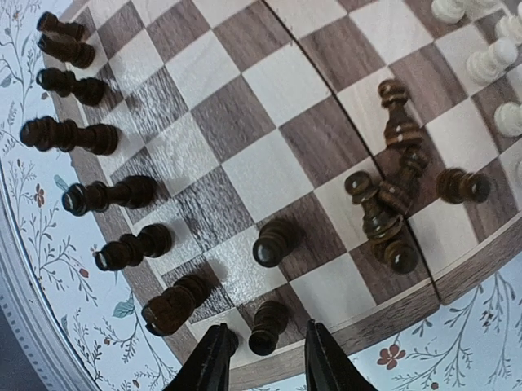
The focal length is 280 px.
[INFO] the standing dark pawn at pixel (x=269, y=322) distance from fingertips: 16 millimeters
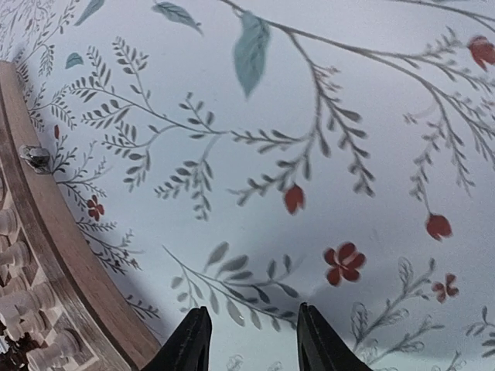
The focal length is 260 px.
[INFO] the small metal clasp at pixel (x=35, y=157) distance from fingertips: 160 millimeters
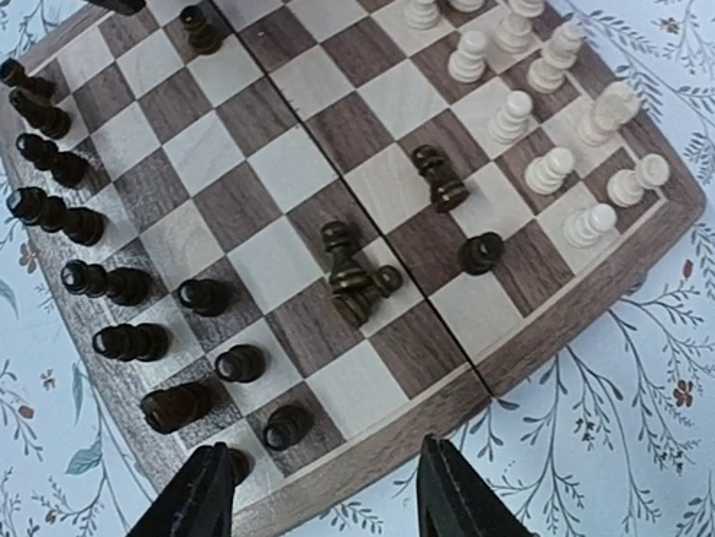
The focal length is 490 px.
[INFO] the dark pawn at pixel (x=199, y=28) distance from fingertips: 188 millimeters
